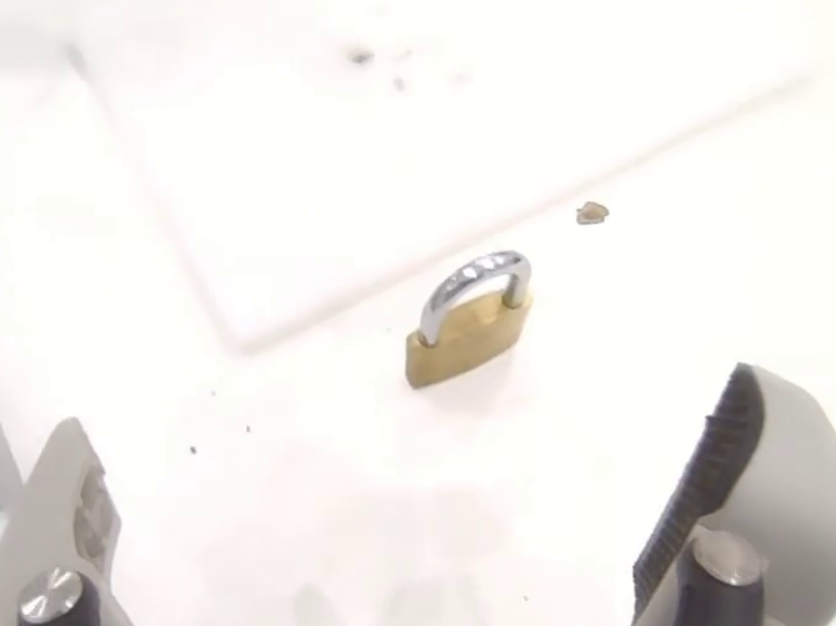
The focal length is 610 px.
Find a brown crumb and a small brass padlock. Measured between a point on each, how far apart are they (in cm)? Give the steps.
Brown crumb: at (590, 214), depth ≈ 25.0 cm
Small brass padlock: at (470, 334), depth ≈ 20.8 cm
Difference across the image ≈ 7.6 cm
Depth difference = 25.0 - 20.8 = 4.2 cm
Straight-line distance = sqrt(difference across the image^2 + depth difference^2) = sqrt(7.6^2 + 4.2^2) = 8.7 cm
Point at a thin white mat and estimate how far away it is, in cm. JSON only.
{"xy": [424, 30], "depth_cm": 28.4}
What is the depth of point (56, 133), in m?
0.26
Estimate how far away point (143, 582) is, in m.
0.20
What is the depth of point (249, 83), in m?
0.27
